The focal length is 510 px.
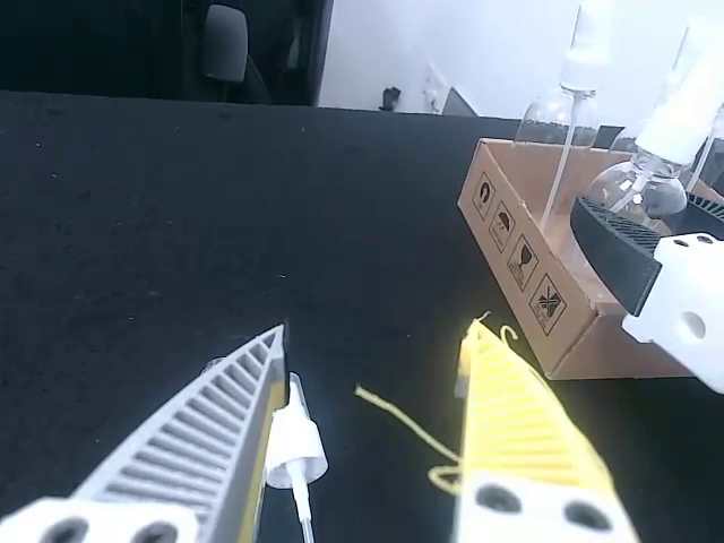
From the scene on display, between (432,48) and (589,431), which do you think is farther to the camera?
(432,48)

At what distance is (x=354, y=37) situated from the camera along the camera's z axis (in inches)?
67.63

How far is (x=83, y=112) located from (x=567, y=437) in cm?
40.2

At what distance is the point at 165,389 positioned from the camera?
0.732ft

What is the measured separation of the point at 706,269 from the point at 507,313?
0.409 ft

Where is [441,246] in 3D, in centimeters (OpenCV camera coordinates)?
(6.0, -1.3, 33.4)

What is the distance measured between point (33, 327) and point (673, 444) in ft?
1.000

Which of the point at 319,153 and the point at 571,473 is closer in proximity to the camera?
the point at 571,473

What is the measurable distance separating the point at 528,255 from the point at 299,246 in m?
0.132

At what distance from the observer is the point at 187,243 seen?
29.5 centimetres

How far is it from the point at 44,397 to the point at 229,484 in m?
0.165

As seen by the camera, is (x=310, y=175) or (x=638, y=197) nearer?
(x=638, y=197)

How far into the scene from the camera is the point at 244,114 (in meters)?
0.420

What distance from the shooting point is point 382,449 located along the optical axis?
21.9 cm

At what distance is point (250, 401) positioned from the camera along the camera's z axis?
10.5cm

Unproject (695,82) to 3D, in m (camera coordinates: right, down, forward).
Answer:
(0.144, -0.076, 0.214)

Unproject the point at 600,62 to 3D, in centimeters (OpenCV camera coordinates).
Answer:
(13.1, -10.6, 27.0)

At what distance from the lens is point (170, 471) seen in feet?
0.284

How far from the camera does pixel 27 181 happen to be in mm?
313

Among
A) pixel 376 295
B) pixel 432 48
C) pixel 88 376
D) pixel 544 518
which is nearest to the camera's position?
pixel 544 518

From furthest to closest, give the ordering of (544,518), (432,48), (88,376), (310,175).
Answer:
(432,48) > (310,175) > (88,376) > (544,518)

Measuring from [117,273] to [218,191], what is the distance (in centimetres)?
9.3

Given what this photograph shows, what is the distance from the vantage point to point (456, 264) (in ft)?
1.054
